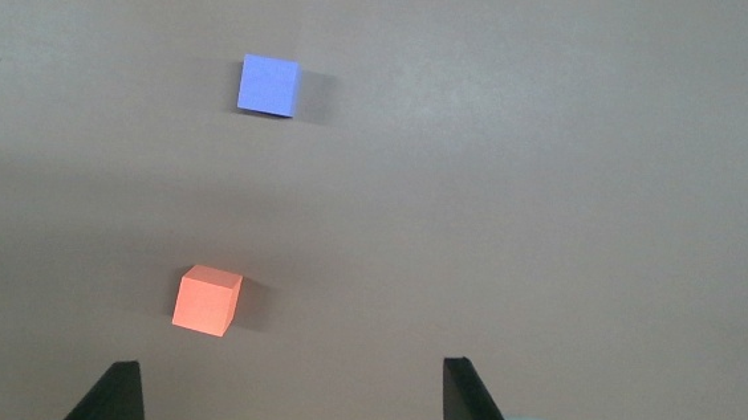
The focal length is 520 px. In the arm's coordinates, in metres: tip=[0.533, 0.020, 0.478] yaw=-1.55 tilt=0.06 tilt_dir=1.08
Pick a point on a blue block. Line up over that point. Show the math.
Blue block: at (268, 80)
Going straight down, the gripper lands at: (335, 197)
Gap right in the image: about -0.071 m
Gap up in the image: about 0.139 m
Image right, in the arm's axes = (cos(yaw), sin(yaw)) = (cos(-1.55), sin(-1.55)) = (0.021, -1.000)
Image up, in the arm's axes = (-sin(yaw), cos(yaw)) = (1.000, 0.021)
Move = gap right * image right + gap up * image up = -0.071 * (0.021, -1.000) + 0.139 * (1.000, 0.021) = (0.138, 0.074) m
Goal = tip + move = (0.533, 0.020) + (0.138, 0.074) = (0.671, 0.094) m
Distance to move = sqrt(0.138^2 + 0.074^2) = 0.157 m
Lined up to begin with (within 0.02 m)? 0.157 >= 0.02, so no
